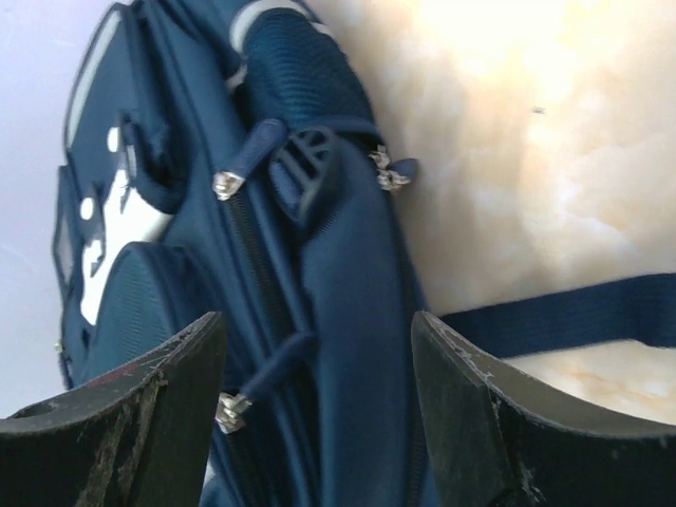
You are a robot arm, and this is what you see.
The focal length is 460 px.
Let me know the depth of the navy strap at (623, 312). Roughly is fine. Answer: 160 mm
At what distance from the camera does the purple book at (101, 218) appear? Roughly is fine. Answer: I don't see a purple book.
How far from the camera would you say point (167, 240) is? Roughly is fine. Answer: 207 mm
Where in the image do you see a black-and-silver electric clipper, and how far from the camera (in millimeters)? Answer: This image doesn't seem to have a black-and-silver electric clipper in it.
